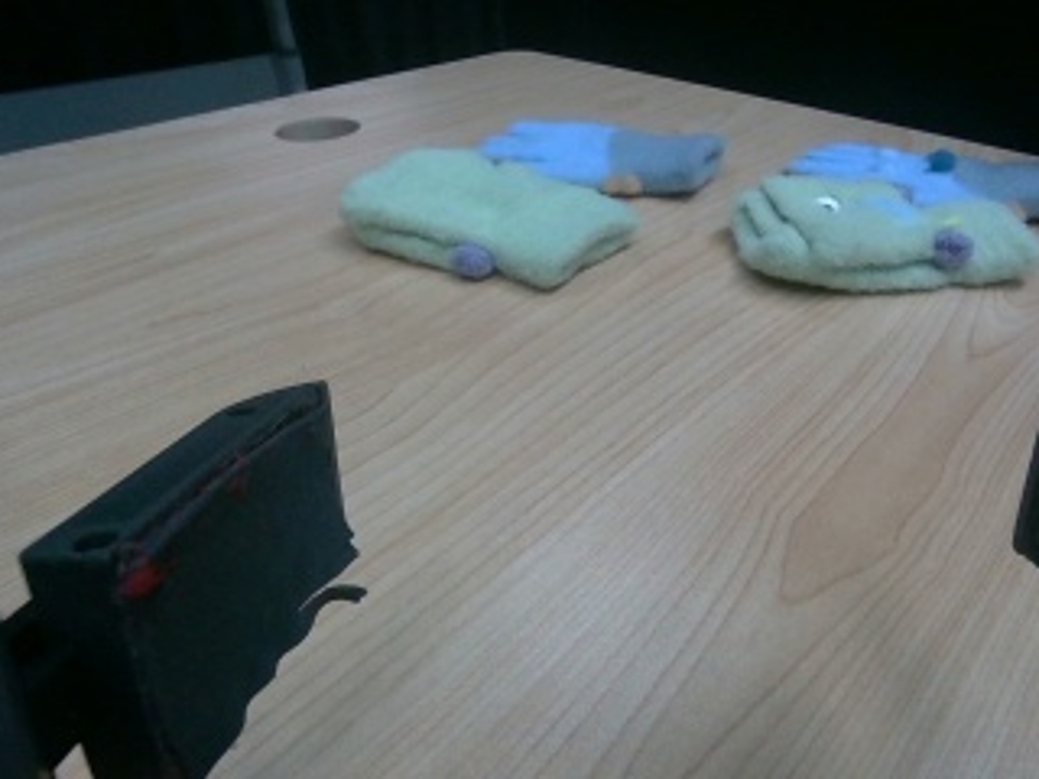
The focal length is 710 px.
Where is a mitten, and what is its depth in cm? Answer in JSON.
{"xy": [472, 219], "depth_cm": 28.0}
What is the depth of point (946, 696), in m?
0.138
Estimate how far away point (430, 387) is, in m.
0.218
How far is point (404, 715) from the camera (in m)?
0.133
